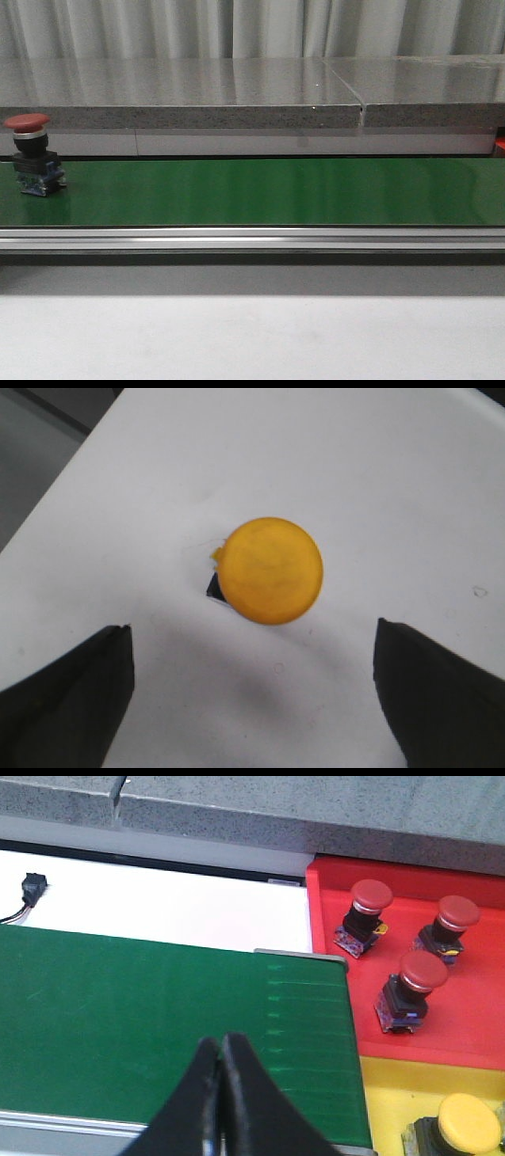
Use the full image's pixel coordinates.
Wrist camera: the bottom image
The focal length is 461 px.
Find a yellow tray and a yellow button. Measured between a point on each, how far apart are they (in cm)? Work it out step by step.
Yellow tray: pixel (391, 1094), depth ≈ 38.1 cm
Yellow button: pixel (458, 1131), depth ≈ 28.7 cm
Offset across the image ≈ 1.0 cm
Depth offset = 38.1 - 28.7 = 9.4 cm
Total distance = √(offset across the image² + depth offset²) = √(1.0² + 9.4²) = 9.5 cm
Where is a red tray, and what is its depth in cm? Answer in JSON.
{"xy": [482, 1022], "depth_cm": 43.4}
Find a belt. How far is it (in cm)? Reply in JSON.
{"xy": [108, 1005], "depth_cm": 33.4}
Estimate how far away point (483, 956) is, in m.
0.495
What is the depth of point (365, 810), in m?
0.496
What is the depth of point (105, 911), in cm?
49.4
